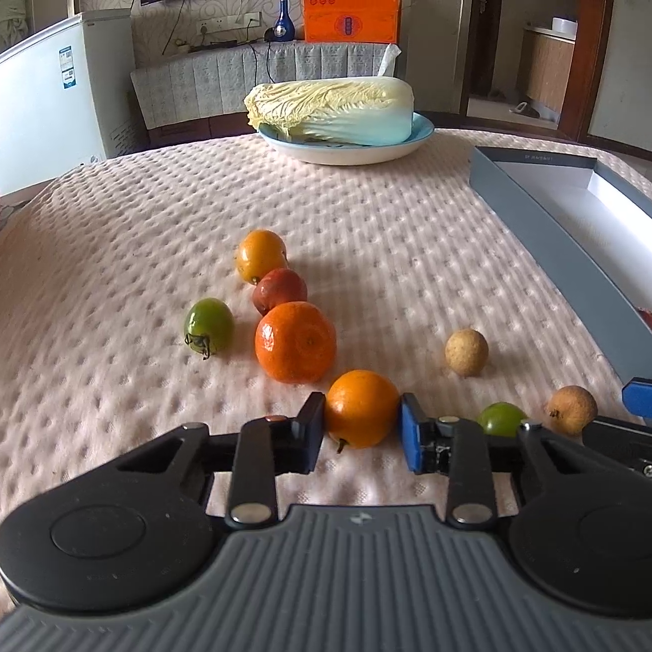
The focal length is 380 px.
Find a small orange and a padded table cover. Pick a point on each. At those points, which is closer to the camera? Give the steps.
Small orange: pixel (362, 408), depth ≈ 13.7 cm
Padded table cover: pixel (364, 251), depth ≈ 26.2 cm
Comparison: 13.7 < 26.2
Answer: small orange
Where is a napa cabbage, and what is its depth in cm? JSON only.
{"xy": [331, 113], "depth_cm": 35.9}
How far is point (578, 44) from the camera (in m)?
1.746
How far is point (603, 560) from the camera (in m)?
0.041
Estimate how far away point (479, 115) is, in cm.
224.1
